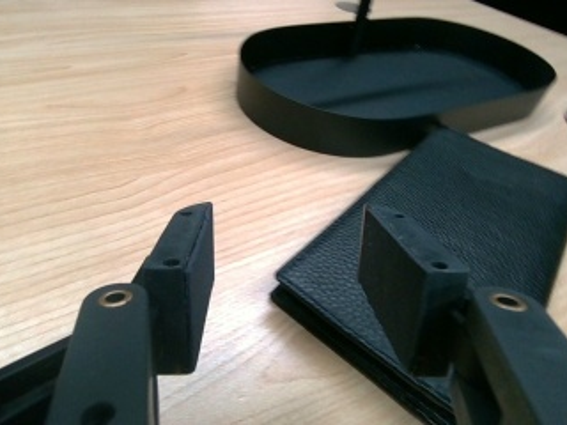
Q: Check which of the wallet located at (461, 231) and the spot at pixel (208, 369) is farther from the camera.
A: the wallet located at (461, 231)
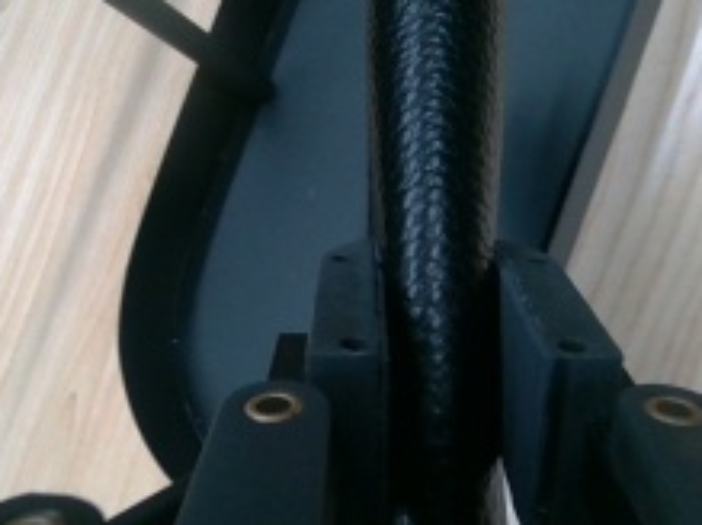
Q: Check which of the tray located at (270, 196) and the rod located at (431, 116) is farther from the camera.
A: the tray
